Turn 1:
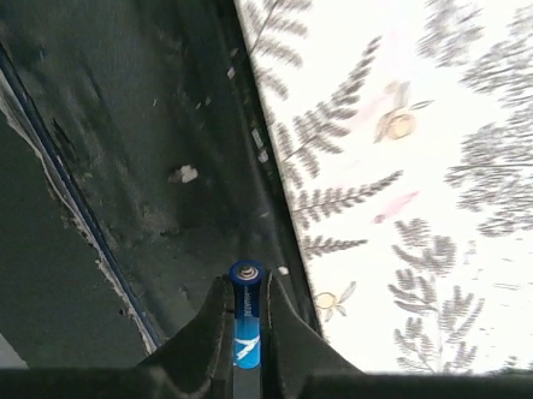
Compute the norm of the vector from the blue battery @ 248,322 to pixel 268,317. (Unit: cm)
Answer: 3.4 centimeters
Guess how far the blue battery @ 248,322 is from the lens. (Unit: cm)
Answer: 13.8 centimeters
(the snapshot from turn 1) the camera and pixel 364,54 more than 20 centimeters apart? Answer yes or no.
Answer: no
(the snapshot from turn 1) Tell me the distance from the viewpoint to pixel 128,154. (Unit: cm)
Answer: 14.7 centimeters
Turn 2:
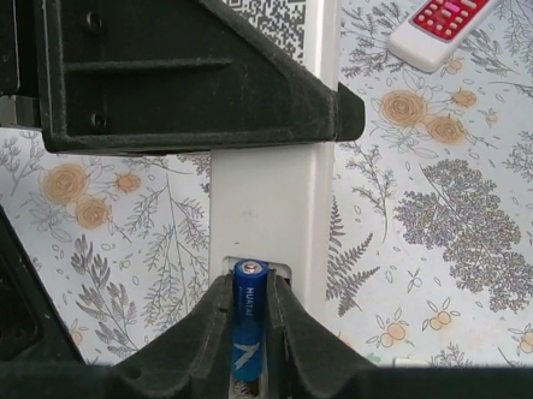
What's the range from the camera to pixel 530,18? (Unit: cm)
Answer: 46.7 centimeters
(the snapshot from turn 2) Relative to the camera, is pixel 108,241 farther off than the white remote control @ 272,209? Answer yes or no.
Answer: yes
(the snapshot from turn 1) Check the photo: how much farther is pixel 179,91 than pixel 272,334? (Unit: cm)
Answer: 4.3 centimeters
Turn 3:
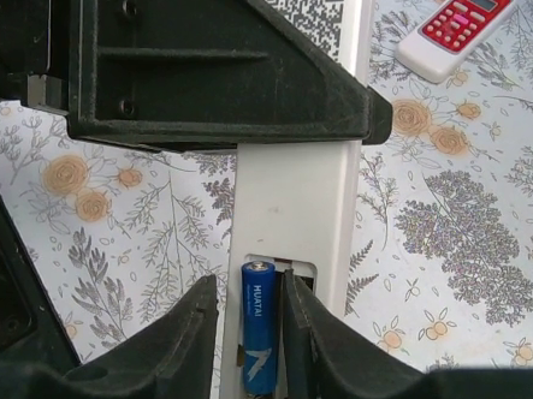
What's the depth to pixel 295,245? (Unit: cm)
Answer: 13.9 centimeters
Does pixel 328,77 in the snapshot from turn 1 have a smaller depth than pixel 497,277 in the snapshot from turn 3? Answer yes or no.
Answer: yes
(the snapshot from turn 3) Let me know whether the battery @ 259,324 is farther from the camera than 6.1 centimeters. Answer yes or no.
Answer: yes
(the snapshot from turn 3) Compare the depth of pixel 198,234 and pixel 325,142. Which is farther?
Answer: pixel 198,234
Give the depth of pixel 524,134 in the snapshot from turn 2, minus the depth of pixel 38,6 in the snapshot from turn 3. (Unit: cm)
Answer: 26.6 centimeters
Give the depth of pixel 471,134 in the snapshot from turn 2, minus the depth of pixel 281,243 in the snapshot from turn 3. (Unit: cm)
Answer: 27.0 centimeters
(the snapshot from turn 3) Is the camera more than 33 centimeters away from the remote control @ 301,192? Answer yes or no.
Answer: no
